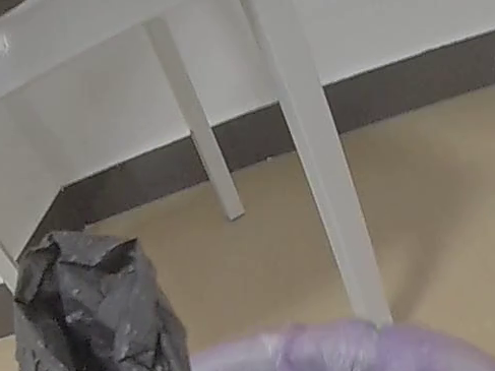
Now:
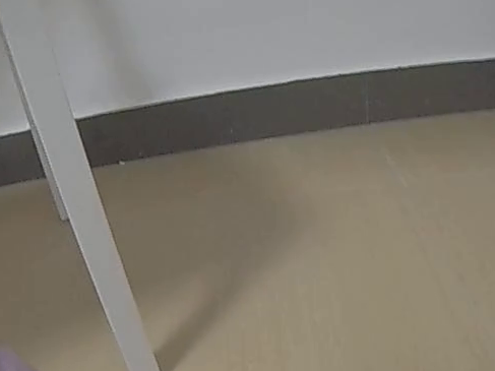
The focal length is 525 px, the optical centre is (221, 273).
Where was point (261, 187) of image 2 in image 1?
[422, 156]
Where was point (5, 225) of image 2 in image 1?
[175, 235]
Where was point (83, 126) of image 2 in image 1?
[228, 129]
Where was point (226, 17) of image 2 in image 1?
[352, 0]
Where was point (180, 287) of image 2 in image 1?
[380, 257]
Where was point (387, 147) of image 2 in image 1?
out of view
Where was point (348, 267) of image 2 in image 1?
out of view
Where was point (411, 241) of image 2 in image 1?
out of view
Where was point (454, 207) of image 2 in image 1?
out of view
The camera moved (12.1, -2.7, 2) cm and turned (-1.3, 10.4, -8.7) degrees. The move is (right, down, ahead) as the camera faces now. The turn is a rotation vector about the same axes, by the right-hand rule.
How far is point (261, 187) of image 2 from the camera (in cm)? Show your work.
Same point in image 1: (422, 156)
Lens distortion: too large to triangulate
Depth by eye ≈ 73.0 cm
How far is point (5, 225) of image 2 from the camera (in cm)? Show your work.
Same point in image 1: (175, 235)
Lens distortion: too large to triangulate
Depth by eye ≈ 77.5 cm
